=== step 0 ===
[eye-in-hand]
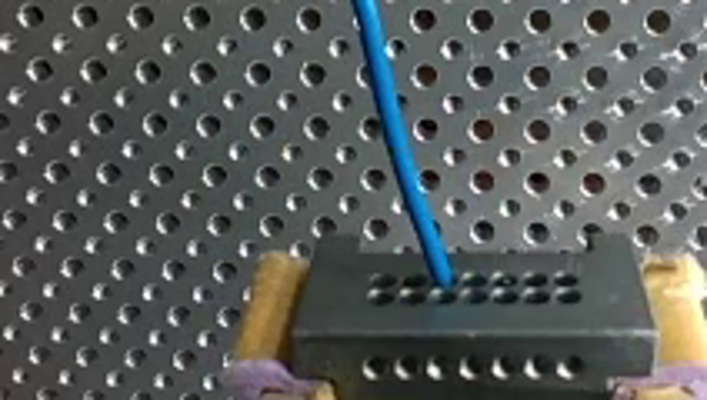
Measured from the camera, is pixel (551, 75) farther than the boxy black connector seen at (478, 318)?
yep
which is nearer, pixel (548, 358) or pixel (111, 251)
pixel (548, 358)
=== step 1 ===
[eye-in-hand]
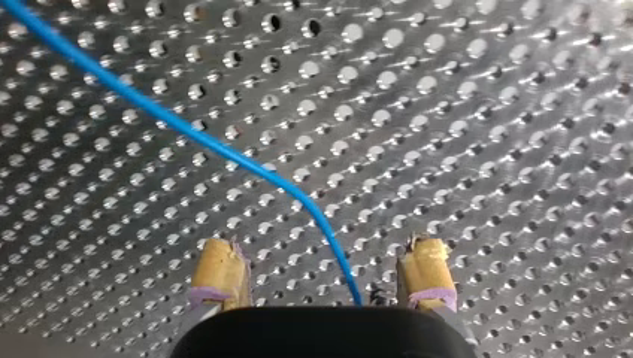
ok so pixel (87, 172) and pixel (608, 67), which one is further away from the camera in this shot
pixel (87, 172)
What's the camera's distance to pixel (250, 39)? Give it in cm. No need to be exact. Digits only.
23
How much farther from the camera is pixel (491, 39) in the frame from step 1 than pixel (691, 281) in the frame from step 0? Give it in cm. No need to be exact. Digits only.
9
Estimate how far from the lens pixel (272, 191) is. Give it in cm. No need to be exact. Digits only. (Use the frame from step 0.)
38
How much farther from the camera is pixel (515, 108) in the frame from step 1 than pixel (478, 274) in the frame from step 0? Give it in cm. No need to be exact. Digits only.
11
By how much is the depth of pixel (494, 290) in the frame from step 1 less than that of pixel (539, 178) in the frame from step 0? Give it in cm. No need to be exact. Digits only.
9
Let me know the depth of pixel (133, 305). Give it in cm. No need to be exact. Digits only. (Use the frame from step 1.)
33
